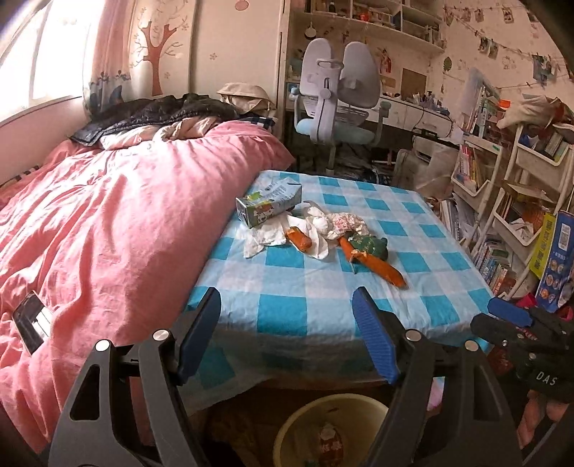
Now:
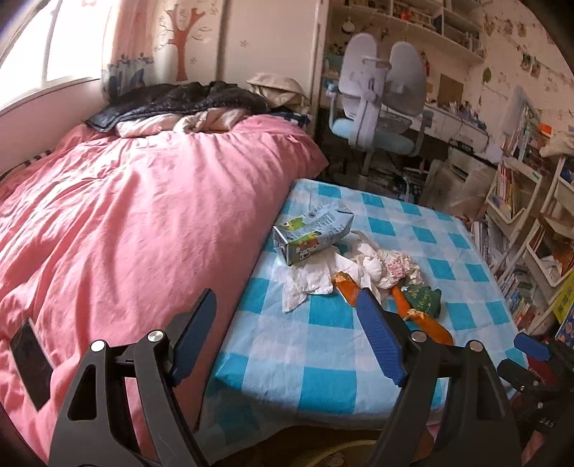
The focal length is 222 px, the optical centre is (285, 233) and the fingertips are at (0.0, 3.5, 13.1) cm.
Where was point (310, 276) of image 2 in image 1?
[267, 233]
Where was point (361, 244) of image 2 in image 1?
[310, 208]
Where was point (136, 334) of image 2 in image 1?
[128, 269]
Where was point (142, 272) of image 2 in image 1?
[134, 232]
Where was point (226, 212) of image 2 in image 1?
[199, 192]
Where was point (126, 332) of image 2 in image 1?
[120, 268]
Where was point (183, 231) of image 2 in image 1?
[165, 205]
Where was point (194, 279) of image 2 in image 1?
[173, 233]
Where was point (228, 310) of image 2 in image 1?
[201, 258]
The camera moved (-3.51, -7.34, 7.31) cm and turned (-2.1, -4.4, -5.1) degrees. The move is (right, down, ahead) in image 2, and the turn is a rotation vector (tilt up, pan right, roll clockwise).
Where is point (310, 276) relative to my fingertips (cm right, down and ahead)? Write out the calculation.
In image 1: (267, 233)
Lens distortion: small
Without the rotation = (267, 233) rotated by (2.1, 4.4, 5.1) degrees = (284, 224)
Disparity in y = 224 - 276 = -52 px
Pixels from centre = 224 - 233 = -9 px
Depth = (focal length * move down - pixels from centre * move ahead) / disparity = (222 * (-7.34) - (-9) * 7.31) / (-52) = (-1629.48 - (-65.79)) / (-52) = -1563.69 / (-52) = 30.1 cm
Right of the camera = (x - centre x) * depth / focal length = (310 - 285) * 30.1 / 222 = 3.4 cm
Down from the camera = (y - centre y) * depth / focal length = (276 - 233) * 30.1 / 222 = 5.8 cm
Offset = (right, down, depth) - fingertips = (3.4, 5.8, 30.1) - (0.0, 3.5, 13.1) = (3.4, 2.3, 17.0) cm
Is that point where the fingertips would close? no
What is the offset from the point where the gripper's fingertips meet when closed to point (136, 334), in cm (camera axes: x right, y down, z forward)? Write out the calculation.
In image 1: (128, 269)
Lens distortion: too large to triangulate
Estimated depth ≈ 15.3 cm
Right of the camera ≈ -13.6 cm
Down from the camera ≈ 9.2 cm
Offset = (right, down, depth) - fingertips = (-13.6, 9.2, 15.3) - (0.0, 3.5, 13.1) = (-13.6, 5.7, 2.2) cm
Is that point where the fingertips would close? no
